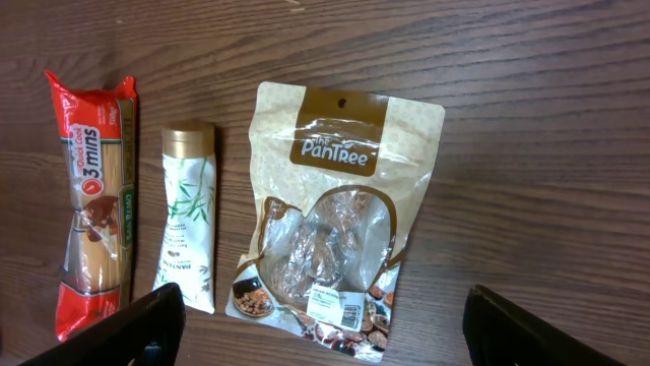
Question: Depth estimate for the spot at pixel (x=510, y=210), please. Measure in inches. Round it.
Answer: about 10 inches

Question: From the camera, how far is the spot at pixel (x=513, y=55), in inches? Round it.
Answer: about 9 inches

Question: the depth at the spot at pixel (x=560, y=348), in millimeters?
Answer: about 60 millimeters

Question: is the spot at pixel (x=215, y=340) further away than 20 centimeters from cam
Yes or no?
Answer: yes

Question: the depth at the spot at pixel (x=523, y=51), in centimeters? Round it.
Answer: about 23 centimeters

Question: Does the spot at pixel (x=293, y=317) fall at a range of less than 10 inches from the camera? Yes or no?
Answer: no

